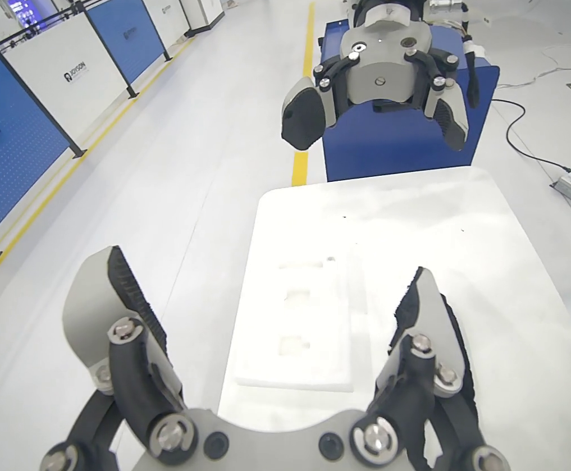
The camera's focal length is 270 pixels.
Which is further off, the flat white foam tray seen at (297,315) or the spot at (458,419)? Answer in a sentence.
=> Ranking the flat white foam tray seen at (297,315) and the spot at (458,419) by depth, the farther comes out as the flat white foam tray seen at (297,315).
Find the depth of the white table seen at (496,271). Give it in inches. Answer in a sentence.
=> The white table seen at (496,271) is at a depth of 19.8 in.
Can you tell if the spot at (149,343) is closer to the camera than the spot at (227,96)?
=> yes
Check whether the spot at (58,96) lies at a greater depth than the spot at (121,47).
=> no
